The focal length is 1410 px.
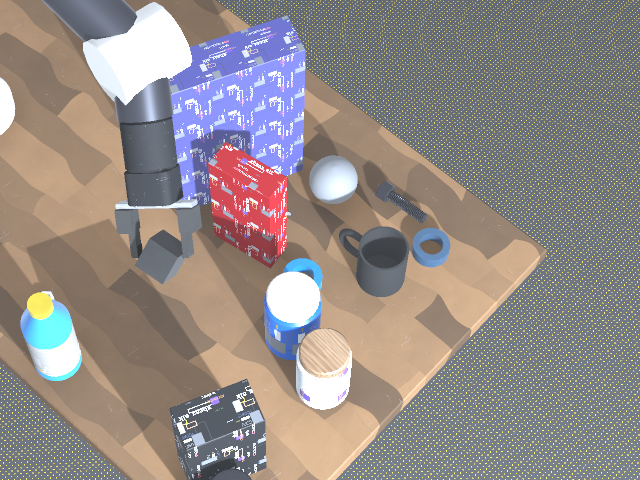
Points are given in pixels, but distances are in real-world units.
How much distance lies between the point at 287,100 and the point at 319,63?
4.475 ft

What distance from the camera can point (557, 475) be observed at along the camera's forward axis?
2707 mm

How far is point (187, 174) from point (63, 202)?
0.200 meters

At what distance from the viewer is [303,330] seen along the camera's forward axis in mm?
1766

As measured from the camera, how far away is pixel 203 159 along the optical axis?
73.05 inches

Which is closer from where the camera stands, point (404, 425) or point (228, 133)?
point (228, 133)

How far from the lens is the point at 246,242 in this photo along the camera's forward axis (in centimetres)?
188.8

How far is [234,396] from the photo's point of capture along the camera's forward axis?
5.390 ft

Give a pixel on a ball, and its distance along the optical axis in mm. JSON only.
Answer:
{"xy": [333, 179], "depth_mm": 1907}

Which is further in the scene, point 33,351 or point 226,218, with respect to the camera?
point 226,218

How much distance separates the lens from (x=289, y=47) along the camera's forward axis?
1.741 m

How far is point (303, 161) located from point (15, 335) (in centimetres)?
46.7

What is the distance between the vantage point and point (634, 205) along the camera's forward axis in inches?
118.31

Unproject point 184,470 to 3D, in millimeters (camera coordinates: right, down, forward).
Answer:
(-168, 286, 1751)

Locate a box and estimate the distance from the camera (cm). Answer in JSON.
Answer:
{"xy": [220, 432], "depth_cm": 162.1}

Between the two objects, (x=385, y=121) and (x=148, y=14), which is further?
(x=385, y=121)

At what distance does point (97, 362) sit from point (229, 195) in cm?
27.9

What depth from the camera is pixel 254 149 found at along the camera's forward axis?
1.887 meters

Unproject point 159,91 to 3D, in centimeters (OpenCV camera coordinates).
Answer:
(-17.4, -16.1, 152.7)
